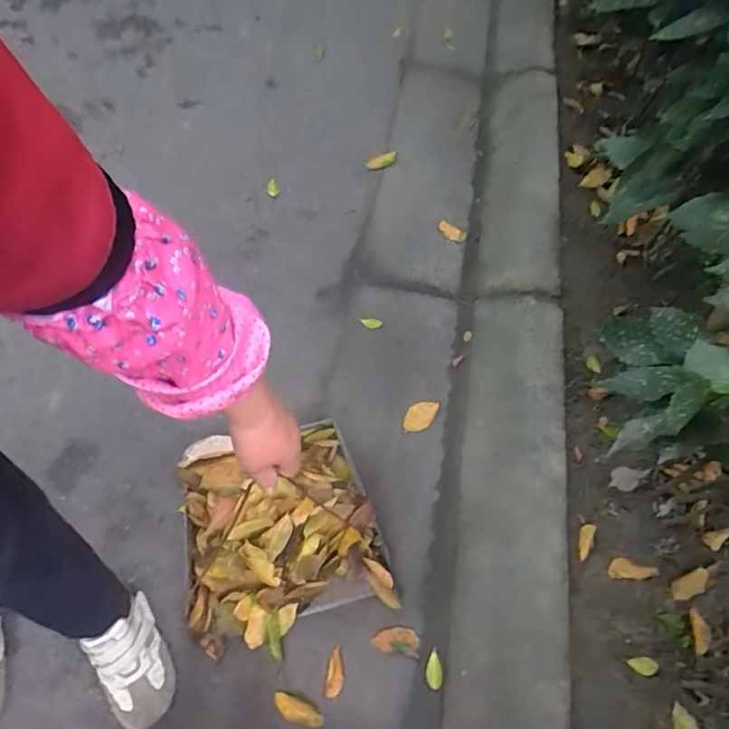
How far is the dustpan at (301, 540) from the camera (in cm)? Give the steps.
Edge pixels: (216, 435), (216, 658)
True span: about 40.1 cm
Apparent span = 658 - 435 = 223 px
Focal length: about 550 px
Distance = focal length * true span / apparent span = 550 * 40.1 / 223 = 98.9 cm
